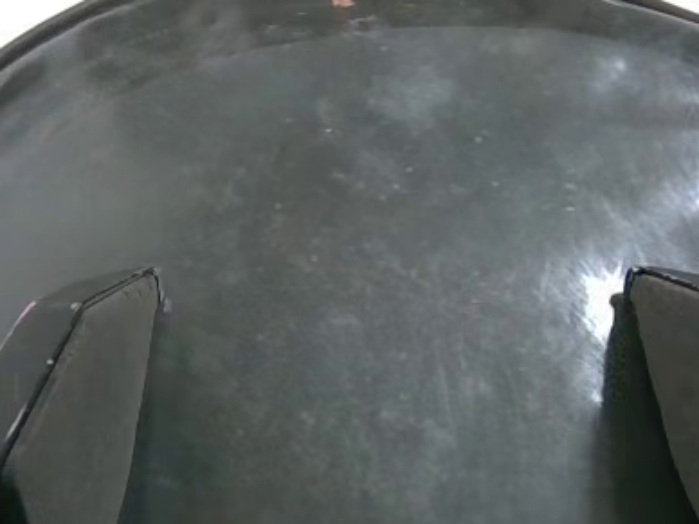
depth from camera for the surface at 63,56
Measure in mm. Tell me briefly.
The surface at 63,56 sits 132 mm from the camera.

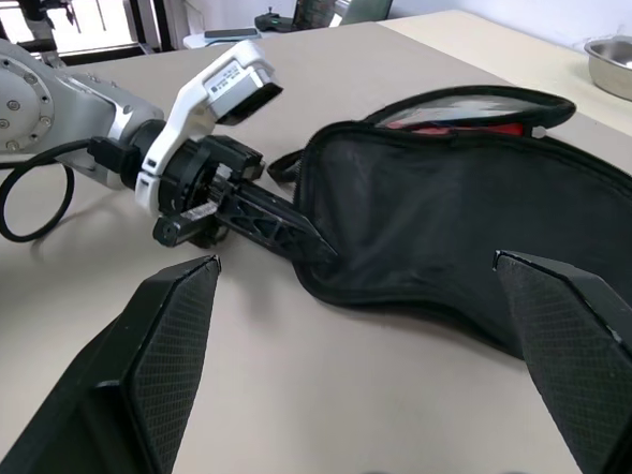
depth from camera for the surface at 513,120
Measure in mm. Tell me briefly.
The surface at 513,120 sits 347 mm from the camera.

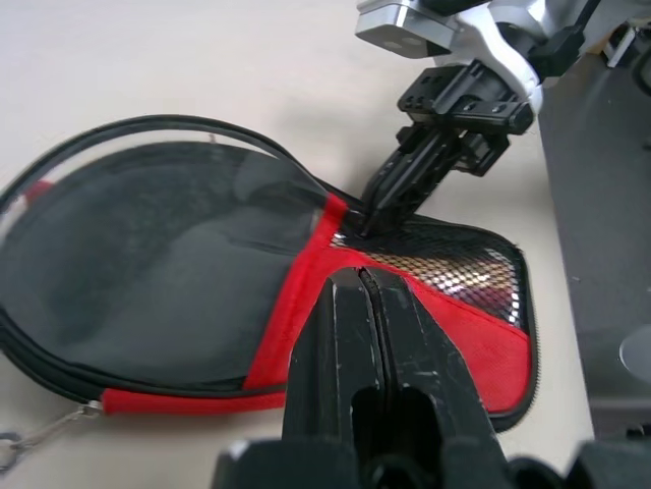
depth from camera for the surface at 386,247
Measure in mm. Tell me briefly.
The surface at 386,247 sits 212 mm from the camera.

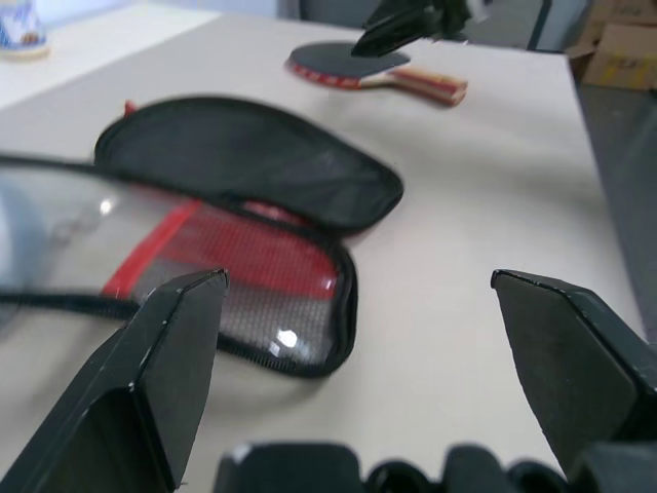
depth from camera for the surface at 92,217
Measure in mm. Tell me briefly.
The surface at 92,217 sits 283 mm from the camera.

